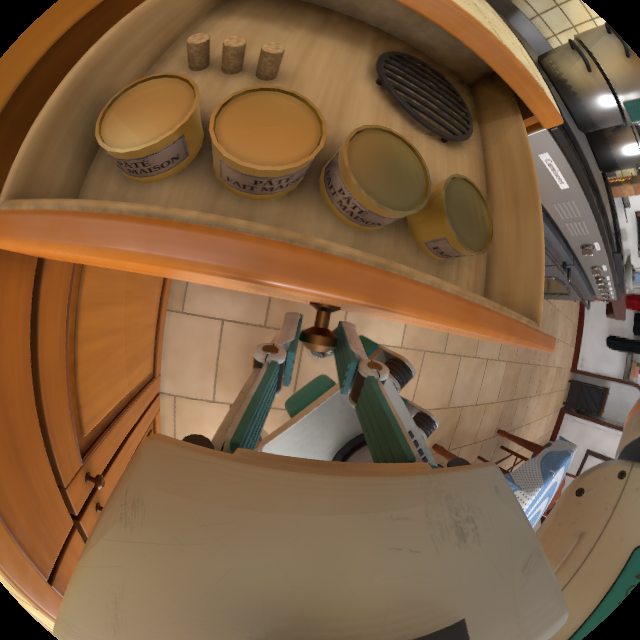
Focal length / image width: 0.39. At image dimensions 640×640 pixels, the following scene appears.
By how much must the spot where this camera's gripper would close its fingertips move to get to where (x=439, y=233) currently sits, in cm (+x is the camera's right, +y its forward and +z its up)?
(11.4, 3.6, 9.8)

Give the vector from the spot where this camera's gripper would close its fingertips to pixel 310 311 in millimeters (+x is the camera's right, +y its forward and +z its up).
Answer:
(-37, 830, 50)

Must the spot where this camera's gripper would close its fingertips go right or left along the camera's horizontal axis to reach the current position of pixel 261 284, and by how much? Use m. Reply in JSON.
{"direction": "left", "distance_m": 0.023}

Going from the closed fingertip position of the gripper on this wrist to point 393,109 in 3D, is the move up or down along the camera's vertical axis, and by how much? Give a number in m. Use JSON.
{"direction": "up", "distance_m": 0.281}

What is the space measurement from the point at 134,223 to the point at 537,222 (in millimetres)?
378

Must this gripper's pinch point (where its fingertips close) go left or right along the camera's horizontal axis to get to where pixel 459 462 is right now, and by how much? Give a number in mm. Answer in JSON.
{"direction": "right", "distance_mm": 42}

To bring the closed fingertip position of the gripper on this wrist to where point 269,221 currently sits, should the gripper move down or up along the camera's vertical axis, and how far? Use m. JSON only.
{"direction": "up", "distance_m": 0.098}

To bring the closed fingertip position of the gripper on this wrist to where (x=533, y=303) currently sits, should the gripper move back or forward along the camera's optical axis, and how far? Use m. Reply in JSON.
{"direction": "forward", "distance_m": 0.044}

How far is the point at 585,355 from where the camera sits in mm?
2213

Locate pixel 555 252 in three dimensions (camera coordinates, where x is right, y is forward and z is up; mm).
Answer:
(782, 542, 224)

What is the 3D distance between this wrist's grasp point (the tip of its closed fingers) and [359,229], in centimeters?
11.8

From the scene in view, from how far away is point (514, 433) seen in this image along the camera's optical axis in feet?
5.874

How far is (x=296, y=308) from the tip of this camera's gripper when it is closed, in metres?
0.818

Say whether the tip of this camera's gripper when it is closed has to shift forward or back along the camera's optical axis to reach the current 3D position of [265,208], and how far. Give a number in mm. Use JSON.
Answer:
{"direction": "forward", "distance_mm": 21}

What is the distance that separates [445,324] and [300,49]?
35.9 centimetres

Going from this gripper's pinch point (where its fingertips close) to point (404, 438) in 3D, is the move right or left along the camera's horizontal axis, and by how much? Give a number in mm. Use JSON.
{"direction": "right", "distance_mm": 33}

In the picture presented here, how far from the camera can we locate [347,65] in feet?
0.657

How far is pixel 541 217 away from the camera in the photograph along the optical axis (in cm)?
20.4

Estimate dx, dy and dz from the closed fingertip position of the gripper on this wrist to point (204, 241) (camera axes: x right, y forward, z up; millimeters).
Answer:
(-43, -86, 46)

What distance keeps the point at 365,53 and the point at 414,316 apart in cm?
39.1
